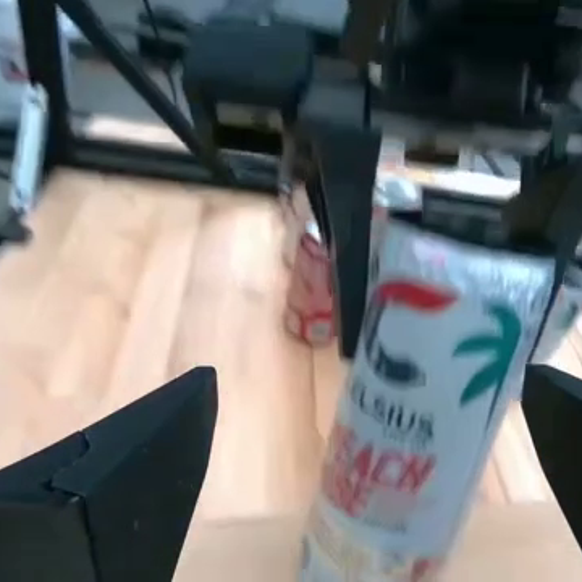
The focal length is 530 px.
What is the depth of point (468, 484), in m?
0.173
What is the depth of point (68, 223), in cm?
61.5
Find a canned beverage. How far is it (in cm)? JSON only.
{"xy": [458, 296], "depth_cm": 14.7}
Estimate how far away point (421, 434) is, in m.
0.162
